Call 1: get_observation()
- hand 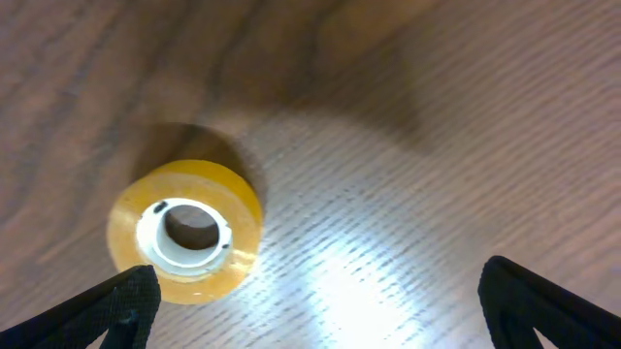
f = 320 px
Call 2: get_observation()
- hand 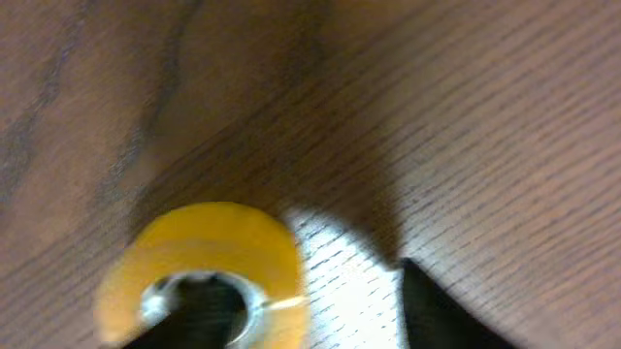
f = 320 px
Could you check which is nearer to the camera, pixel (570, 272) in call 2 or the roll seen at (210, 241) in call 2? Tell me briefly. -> The roll seen at (210, 241) in call 2 is closest.
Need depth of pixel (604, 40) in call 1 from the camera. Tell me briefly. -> 12.0 cm from the camera.
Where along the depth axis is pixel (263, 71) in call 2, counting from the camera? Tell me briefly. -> 7.9 cm from the camera.
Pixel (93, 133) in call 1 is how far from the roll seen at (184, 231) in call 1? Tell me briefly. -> I'd say 5.3 cm.
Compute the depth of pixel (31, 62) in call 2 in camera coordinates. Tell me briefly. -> Approximately 7.7 cm.
